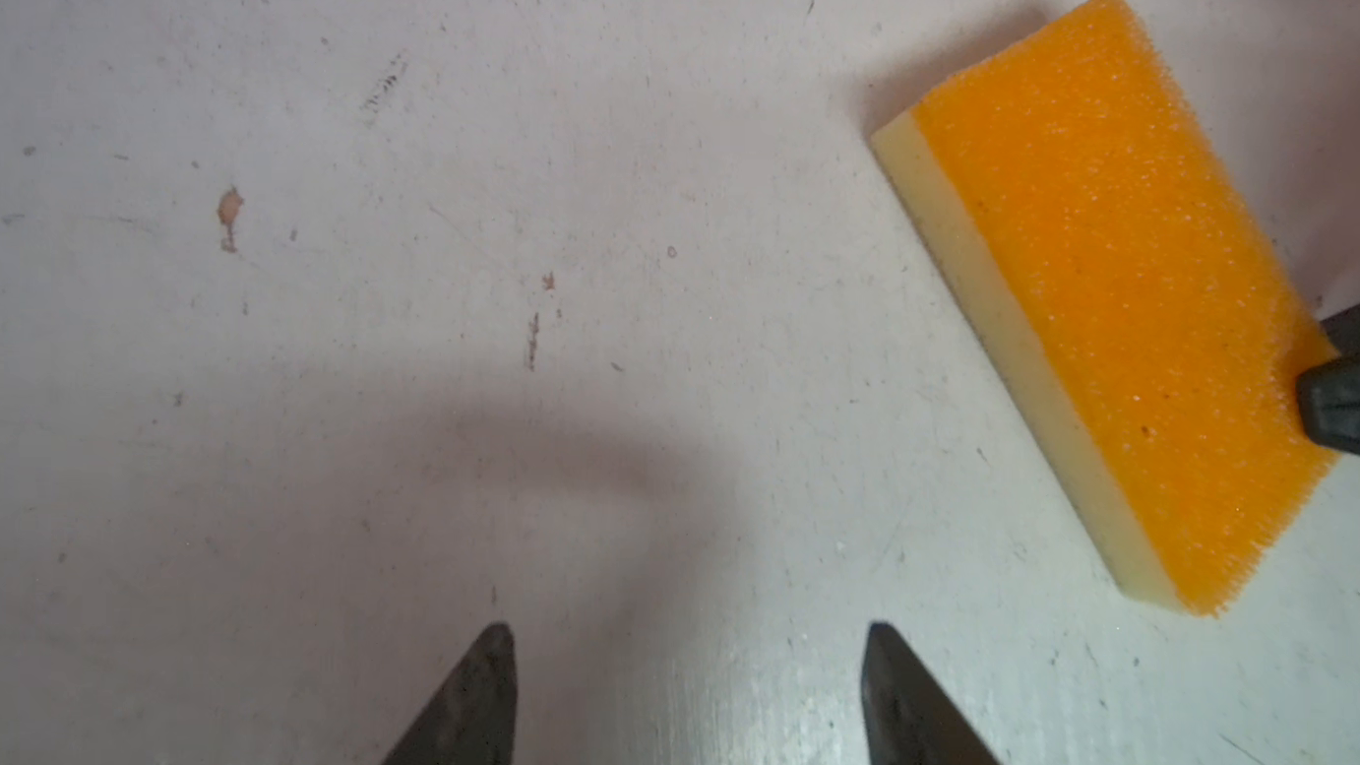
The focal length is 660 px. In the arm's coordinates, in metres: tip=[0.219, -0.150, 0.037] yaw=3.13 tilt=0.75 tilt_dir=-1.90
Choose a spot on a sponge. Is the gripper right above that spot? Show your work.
Sponge: pixel (1143, 323)
Going straight down, the gripper lands at: (634, 623)
Error right in the image ~ 0.110 m
Error up in the image ~ 0.055 m
Image right, in the arm's axes = (cos(yaw), sin(yaw)) = (cos(3.13), sin(3.13)) = (-1.000, 0.012)
Image up, in the arm's axes = (-sin(yaw), cos(yaw)) = (-0.012, -1.000)
Move = error right * image right + error up * image up = 0.110 * (-1.000, 0.012) + 0.055 * (-0.012, -1.000) = (-0.111, -0.054) m
Target = tip + move = (0.219, -0.150) + (-0.111, -0.054) = (0.108, -0.204) m
Distance to move = sqrt((-0.111)**2 + (-0.054)**2) = 0.123 m
Lined up (within 0.02 m)? 0.123 >= 0.02, so no
